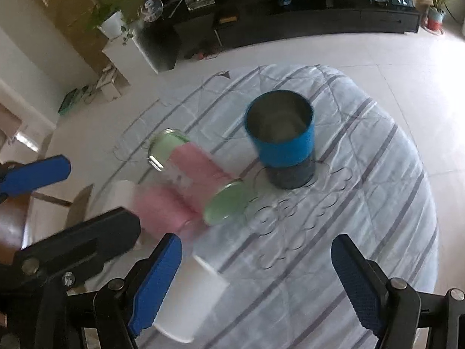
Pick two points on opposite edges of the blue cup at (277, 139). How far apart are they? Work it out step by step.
Actual size ~ 5.8 cm
Endpoints: (251, 140), (314, 138)
Size in the image = sqrt((314 - 251)**2 + (140 - 138)**2) = 63 px
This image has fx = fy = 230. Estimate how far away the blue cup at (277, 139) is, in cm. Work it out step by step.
Distance from the camera = focal length * actual size / size in the image = 230 * 5.8 / 63 = 21.2 cm
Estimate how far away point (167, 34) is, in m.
1.58
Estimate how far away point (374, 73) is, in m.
1.21
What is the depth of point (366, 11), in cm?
117.8
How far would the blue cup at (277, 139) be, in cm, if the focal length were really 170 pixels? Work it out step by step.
Distance from the camera = focal length * actual size / size in the image = 170 * 5.8 / 63 = 15.7 cm
